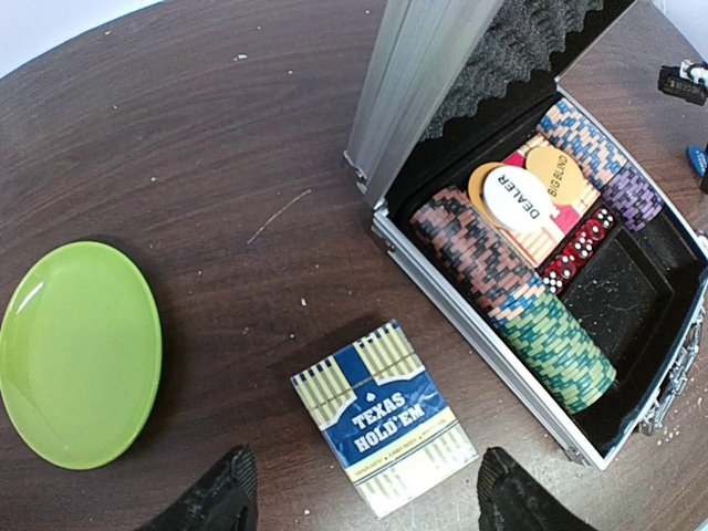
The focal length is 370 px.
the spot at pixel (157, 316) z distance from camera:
7.7 inches
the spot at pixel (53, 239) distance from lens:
8.9 inches
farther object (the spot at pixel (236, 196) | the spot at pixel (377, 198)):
The spot at pixel (236, 196)
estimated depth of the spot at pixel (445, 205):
7.8 inches
